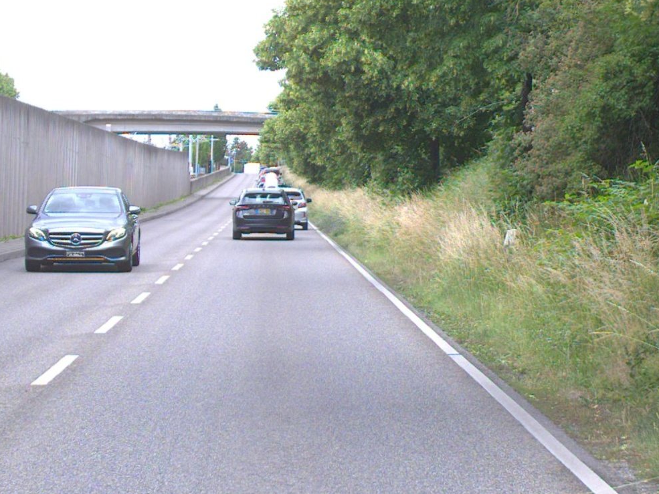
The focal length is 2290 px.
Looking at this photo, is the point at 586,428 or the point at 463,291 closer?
the point at 586,428

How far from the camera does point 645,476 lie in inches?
484

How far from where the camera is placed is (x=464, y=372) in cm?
1877

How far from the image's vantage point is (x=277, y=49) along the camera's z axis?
56335mm

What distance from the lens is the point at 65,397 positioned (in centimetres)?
1624

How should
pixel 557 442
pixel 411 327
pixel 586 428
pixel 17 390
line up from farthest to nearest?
pixel 411 327
pixel 17 390
pixel 586 428
pixel 557 442

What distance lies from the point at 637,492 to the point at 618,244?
10.3 meters

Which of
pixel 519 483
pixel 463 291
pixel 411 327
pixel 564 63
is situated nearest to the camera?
pixel 519 483

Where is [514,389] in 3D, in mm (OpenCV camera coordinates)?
(1395, 1069, 17373)

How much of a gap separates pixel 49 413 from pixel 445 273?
820 inches

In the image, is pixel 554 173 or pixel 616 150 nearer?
pixel 616 150

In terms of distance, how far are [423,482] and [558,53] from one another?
21.1 m

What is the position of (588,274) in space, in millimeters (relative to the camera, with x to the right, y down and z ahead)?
(2495, 265, 22133)

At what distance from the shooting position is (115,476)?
12.0 m

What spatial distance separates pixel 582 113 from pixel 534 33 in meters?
3.37

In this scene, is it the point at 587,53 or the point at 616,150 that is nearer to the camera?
the point at 616,150

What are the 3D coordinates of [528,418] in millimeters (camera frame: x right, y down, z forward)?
(1305, 1120, 15089)

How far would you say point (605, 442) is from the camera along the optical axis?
13.7 meters

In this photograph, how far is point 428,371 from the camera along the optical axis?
19086 millimetres

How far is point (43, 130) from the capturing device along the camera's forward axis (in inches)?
2227

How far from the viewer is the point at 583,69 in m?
30.5

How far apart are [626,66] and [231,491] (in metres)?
17.0

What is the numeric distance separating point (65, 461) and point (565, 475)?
2.73 meters
